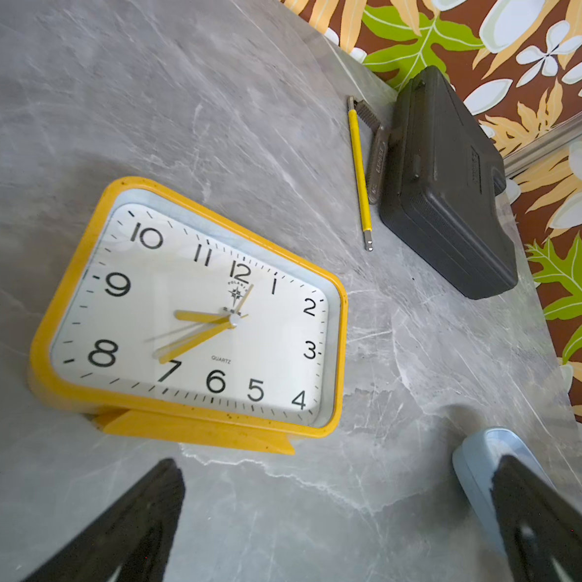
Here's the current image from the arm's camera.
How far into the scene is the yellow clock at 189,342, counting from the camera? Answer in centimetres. 16.1 centimetres
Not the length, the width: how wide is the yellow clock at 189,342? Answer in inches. 5.7 inches
